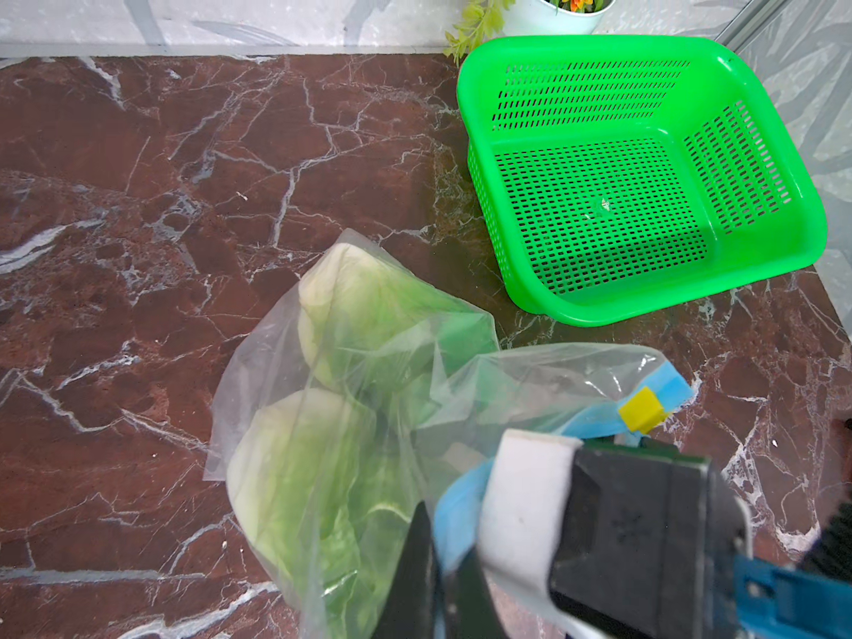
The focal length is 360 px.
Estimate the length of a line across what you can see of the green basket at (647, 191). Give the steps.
Real span ≈ 26.8 cm
Opposite edges: (602, 36), (679, 302)
Span in the image = √((679 − 602)² + (302 − 36)²) = 277 px
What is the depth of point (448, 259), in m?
0.376
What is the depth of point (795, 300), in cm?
48.0
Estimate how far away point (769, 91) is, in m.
0.562
